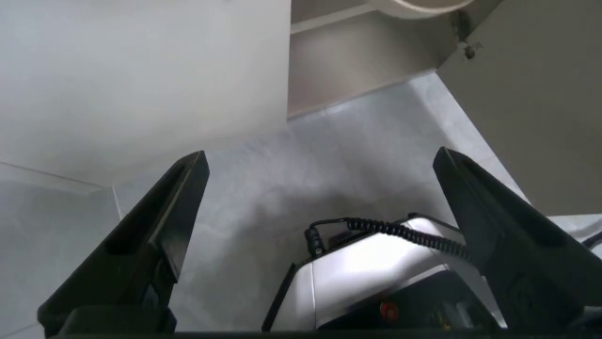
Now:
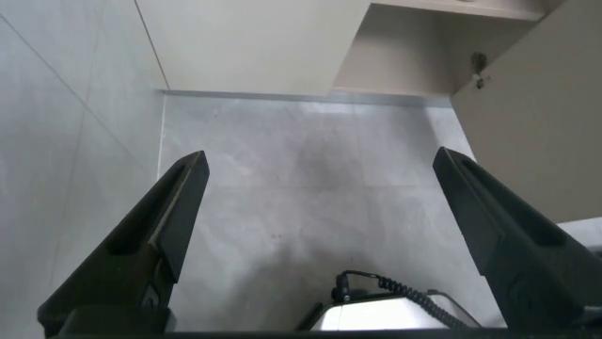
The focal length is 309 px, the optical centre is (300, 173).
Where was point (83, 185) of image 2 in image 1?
out of view
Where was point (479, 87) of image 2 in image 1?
[468, 56]
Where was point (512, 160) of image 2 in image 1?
[530, 143]
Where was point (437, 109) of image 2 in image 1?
[424, 78]
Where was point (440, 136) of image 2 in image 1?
[435, 111]
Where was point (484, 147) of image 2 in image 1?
[492, 127]
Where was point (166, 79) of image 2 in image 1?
[90, 183]
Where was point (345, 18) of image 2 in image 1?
[264, 67]
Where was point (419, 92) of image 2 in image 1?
[397, 78]
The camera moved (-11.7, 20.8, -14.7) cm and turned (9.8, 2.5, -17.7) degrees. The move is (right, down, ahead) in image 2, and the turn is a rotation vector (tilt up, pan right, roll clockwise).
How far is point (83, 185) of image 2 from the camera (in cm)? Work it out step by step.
Same point in image 1: out of view, so can't triangulate
Estimated depth ≈ 41.9 cm
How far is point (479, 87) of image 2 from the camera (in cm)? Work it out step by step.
Same point in image 1: (468, 56)
Lens distortion: small
With the camera's turn undone = (468, 56) rotated by (-9.8, -2.5, 17.7) degrees = (464, 165)
Shift in y = 165 − 87 = 78 px
Pixels from centre = 165 − 173 = -8 px
Depth = (focal length × move down − pixels from centre × move ahead) ÷ shift = (309 × 20.8 − (-8) × (-14.7)) ÷ 78 = (6427.2 − 117.6) ÷ 78 = 6309.6 ÷ 78 = 80.9 cm
